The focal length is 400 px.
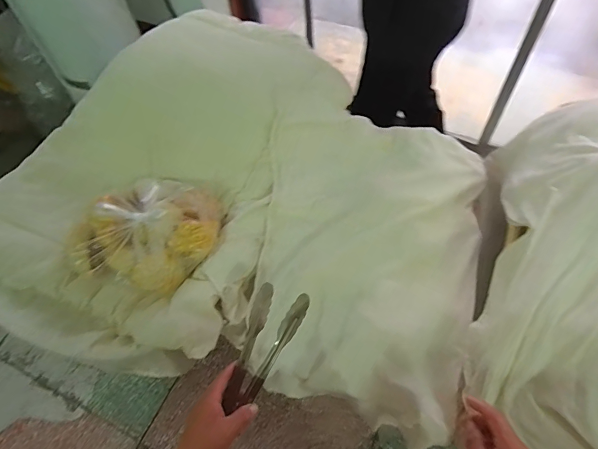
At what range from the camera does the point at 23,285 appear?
787 millimetres

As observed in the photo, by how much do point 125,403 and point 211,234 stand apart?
43.36 inches

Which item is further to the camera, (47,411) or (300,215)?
(47,411)

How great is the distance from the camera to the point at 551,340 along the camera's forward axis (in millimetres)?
544

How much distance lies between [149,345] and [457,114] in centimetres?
192.1

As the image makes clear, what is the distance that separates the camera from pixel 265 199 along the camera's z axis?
0.819 meters

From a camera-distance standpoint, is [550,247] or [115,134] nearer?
[550,247]

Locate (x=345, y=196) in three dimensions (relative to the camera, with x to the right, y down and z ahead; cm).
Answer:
(9.5, -5.7, 81.9)

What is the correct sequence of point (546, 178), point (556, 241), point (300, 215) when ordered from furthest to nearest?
1. point (300, 215)
2. point (546, 178)
3. point (556, 241)

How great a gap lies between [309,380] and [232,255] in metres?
0.264

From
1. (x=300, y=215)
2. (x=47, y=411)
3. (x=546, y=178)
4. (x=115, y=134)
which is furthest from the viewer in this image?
(x=47, y=411)

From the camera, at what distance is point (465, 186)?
812 millimetres

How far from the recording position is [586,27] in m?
2.157

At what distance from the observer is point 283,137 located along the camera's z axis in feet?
2.919

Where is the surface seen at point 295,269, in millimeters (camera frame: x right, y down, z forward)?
(-7, 85, 762)

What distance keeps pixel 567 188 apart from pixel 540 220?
62mm

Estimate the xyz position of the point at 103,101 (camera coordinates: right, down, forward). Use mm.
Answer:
(-459, -289, 951)

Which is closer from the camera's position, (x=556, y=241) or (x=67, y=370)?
(x=556, y=241)

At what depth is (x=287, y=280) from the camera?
2.473ft

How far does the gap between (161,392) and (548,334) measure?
4.523 ft

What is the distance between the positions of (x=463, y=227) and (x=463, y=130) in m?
1.443

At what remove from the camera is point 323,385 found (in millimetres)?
697

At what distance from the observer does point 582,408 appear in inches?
19.90
